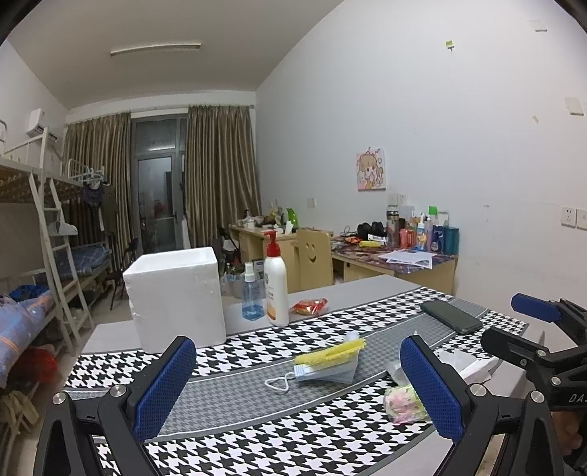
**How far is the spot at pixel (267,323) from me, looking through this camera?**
503 mm

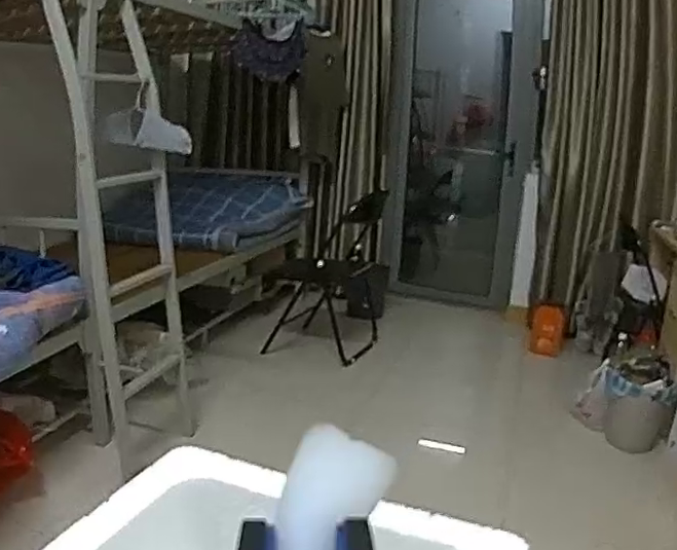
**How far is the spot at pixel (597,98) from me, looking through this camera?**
3137 mm

